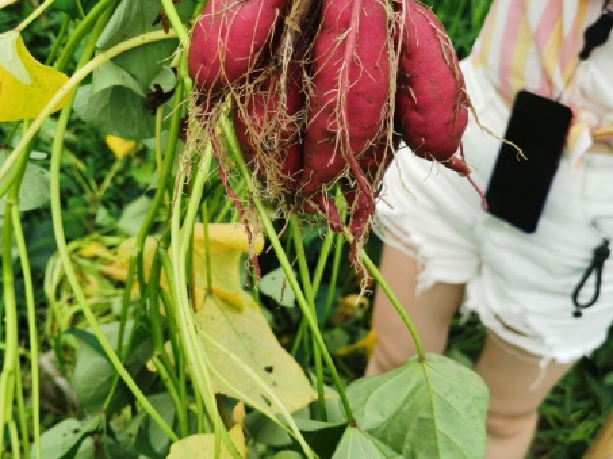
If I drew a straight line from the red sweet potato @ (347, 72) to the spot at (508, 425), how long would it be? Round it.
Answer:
1.0 meters
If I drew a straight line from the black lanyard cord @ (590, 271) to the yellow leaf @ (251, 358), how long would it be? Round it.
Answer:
0.5 meters
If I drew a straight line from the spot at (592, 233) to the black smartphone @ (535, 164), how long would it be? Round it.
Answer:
0.1 meters
